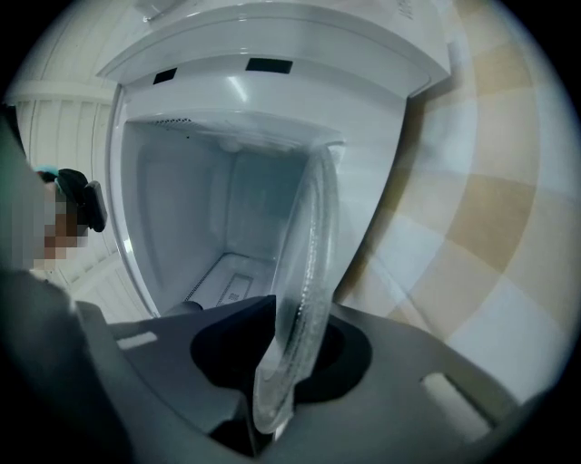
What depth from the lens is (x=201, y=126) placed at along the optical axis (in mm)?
95

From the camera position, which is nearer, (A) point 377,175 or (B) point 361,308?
(A) point 377,175

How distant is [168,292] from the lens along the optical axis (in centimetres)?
17.1

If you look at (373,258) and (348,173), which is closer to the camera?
(348,173)

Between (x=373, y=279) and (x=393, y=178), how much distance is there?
7.5 cm

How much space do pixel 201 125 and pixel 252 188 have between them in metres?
0.227

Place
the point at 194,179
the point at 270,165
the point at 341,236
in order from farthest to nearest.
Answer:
the point at 270,165 → the point at 194,179 → the point at 341,236

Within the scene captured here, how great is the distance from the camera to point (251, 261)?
382 millimetres

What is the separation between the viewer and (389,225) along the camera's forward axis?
8.2 centimetres

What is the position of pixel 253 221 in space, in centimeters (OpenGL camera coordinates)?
(-9.3, 2.1, -35.4)

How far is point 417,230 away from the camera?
6.0 centimetres

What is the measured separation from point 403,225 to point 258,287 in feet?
1.084

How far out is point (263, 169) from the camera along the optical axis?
30.1cm

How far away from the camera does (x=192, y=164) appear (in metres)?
0.181

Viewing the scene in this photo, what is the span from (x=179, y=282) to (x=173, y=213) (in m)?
0.127

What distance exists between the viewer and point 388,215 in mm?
85

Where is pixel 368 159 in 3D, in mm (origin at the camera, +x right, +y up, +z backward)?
(43, 38, -64)
